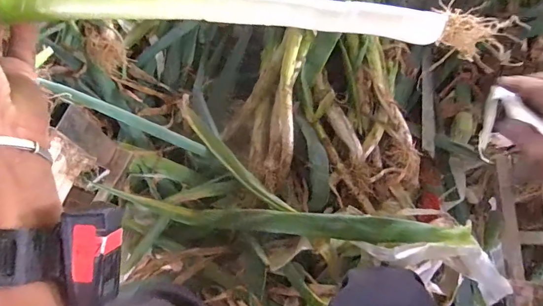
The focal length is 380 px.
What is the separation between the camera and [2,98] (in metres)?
0.248

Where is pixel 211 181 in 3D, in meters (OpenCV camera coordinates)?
(-0.112, 0.054, 0.701)

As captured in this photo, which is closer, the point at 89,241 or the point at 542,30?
the point at 89,241

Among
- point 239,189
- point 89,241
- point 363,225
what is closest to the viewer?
point 89,241

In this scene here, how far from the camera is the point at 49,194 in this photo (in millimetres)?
267

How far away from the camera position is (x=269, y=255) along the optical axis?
0.673 m

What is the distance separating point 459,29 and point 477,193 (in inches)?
25.40

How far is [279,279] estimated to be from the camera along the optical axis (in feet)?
2.294

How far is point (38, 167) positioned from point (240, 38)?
648 mm

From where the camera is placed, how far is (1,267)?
230 millimetres

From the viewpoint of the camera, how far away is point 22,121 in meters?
0.257

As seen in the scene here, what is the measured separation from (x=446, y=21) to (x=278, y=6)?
0.433 feet

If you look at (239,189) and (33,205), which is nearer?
(33,205)

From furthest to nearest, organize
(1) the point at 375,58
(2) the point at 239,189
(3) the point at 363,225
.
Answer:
(1) the point at 375,58 → (2) the point at 239,189 → (3) the point at 363,225

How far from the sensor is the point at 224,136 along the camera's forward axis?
75.9 cm

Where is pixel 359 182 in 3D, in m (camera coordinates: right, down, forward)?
(0.166, 0.056, 0.704)

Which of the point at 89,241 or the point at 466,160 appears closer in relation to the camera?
the point at 89,241

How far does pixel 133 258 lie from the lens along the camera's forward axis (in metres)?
0.659

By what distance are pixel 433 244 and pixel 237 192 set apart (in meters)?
0.358

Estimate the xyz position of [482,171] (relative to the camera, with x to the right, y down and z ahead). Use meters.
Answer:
(0.462, 0.039, 0.823)

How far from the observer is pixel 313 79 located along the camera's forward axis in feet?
2.570

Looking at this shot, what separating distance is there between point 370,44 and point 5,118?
683 mm

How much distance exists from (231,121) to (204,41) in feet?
0.829
